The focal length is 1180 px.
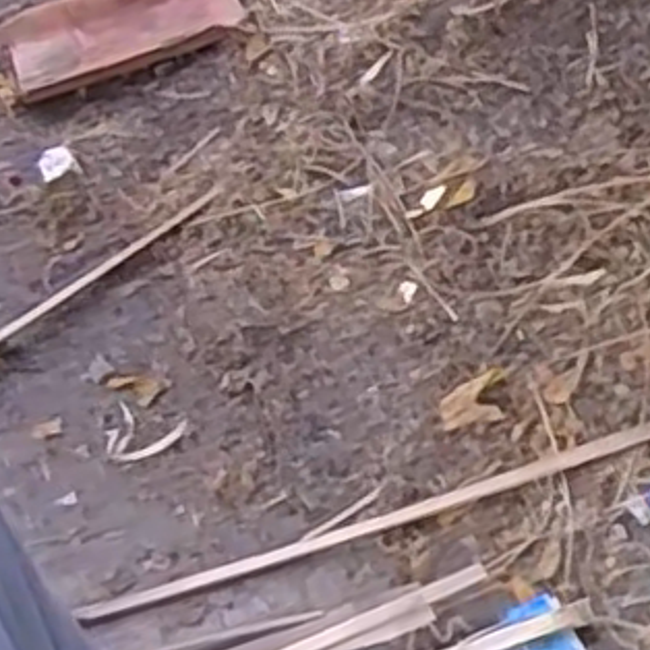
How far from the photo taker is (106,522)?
1.059 metres

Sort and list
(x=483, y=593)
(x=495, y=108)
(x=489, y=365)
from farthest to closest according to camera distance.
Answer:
(x=495, y=108) > (x=489, y=365) > (x=483, y=593)

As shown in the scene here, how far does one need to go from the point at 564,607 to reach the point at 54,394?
0.530m

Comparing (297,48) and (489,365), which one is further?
(297,48)

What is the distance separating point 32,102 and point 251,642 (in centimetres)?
77.7

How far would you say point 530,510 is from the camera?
994 mm

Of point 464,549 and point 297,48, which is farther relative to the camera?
point 297,48

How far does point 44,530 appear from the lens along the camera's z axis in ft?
3.483

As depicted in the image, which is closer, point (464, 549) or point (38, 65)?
point (464, 549)

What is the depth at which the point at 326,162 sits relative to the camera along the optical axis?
125.9 cm

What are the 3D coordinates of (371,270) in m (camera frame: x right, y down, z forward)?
(0.046, -0.055, 1.175)

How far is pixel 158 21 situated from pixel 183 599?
788mm

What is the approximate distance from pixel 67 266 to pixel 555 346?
1.767 ft

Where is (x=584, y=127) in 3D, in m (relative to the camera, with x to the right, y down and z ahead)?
(0.268, -0.204, 1.201)

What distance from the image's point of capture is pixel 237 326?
1169mm

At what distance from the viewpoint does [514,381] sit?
106.8cm

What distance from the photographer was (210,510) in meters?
1.053

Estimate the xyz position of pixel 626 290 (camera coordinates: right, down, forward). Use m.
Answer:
(0.278, -0.031, 1.082)

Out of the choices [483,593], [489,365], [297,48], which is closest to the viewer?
[483,593]

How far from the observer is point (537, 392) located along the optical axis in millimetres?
1055

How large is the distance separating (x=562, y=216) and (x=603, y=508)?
313 mm

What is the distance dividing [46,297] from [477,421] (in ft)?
1.594

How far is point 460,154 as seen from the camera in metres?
1.228
